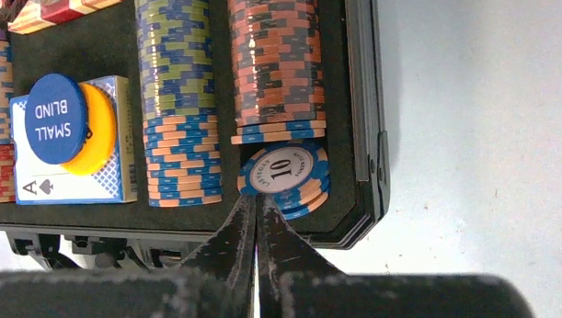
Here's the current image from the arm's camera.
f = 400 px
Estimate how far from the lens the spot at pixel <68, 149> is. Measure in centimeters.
19.9
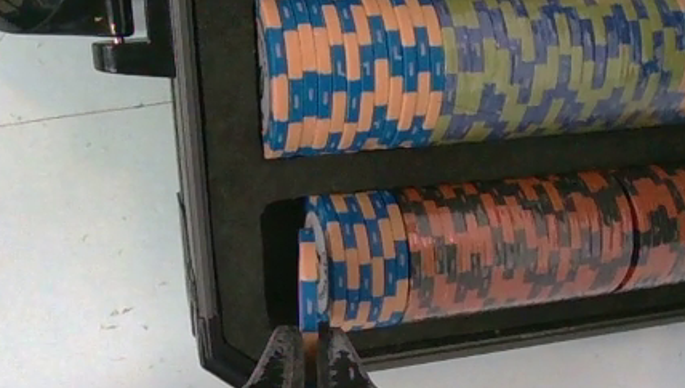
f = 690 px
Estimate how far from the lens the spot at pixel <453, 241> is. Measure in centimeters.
18.0
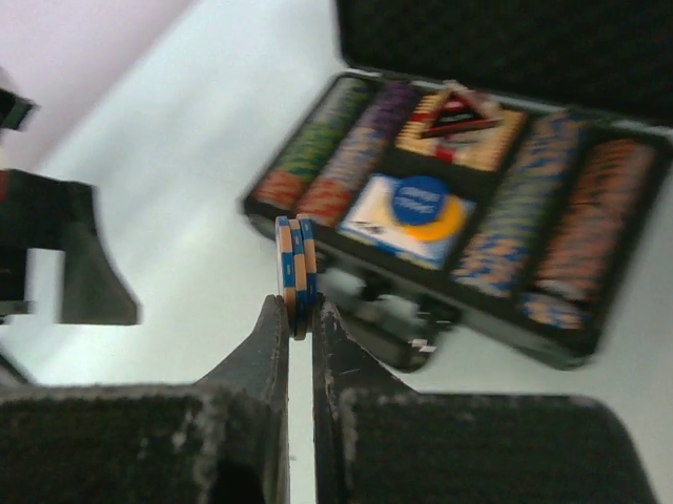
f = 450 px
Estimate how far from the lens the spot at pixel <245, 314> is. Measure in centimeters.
44.7
